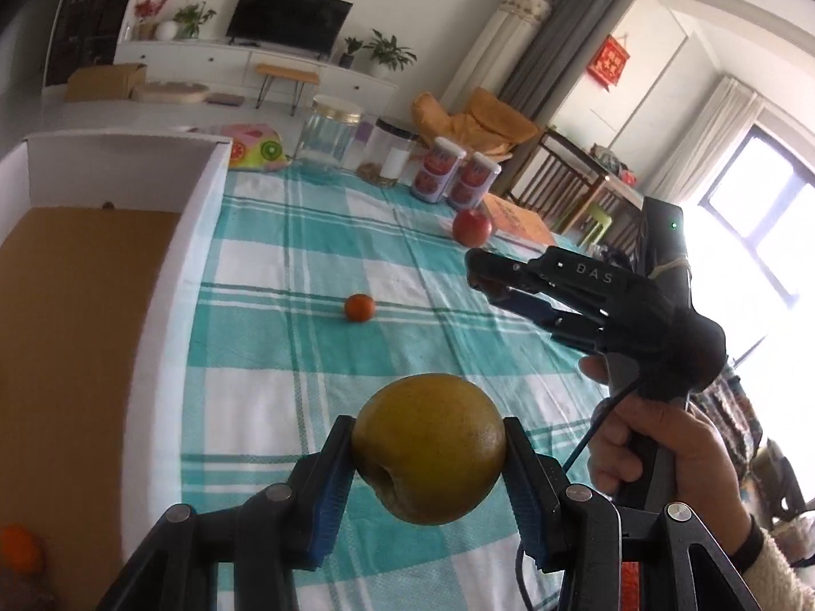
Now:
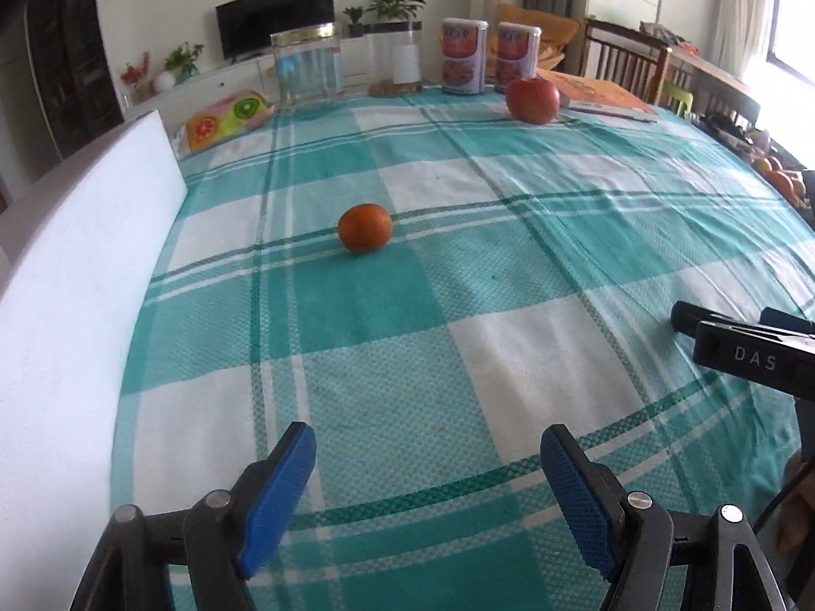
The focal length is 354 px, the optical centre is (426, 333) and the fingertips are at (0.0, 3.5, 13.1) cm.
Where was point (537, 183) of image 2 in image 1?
[455, 301]
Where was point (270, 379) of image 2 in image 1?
[305, 383]
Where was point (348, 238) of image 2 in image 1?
[350, 313]
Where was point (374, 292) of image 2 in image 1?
[361, 349]
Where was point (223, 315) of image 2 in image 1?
[270, 335]
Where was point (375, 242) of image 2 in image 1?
[364, 319]
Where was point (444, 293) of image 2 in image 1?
[396, 360]
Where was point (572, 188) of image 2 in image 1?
[475, 309]
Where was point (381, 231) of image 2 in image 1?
[370, 315]
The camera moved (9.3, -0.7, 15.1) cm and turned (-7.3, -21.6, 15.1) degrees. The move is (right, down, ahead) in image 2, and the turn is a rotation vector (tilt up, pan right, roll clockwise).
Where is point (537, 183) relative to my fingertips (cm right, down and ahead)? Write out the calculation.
Match in image 1: (455, 301)
Lens distortion: too large to triangulate
Depth by eye: about 26.2 cm
Right of the camera: about 9.2 cm
Down from the camera: about -12.4 cm
Offset = (right, down, depth) - fingertips = (9.2, -12.4, 26.2) - (0.0, 3.5, 13.1) = (9.2, -15.9, 13.1) cm
Between the fingers? no
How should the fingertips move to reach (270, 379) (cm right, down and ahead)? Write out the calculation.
Match in image 1: (305, 383)
Lens distortion: small
With the camera's turn undone = (305, 383) rotated by (7.3, 21.6, -15.1) degrees = (452, 347)
Shift in x = 452 - 270 = 182 px
Pixels from centre = 452 - 426 = 26 px
Depth = (focal length * move right - pixels from centre * move ahead) / shift = (354 * 9.3 - 26 * 15.1) / 182 = (3292.2 - 392.6) / 182 = 2899.6 / 182 = 15.9 cm
Right of the camera: about -7.6 cm
Down from the camera: about 2.2 cm
Offset = (right, down, depth) - fingertips = (-7.6, 2.2, 15.9) - (0.0, 3.5, 13.1) = (-7.6, -1.3, 2.8) cm
Between the fingers? no
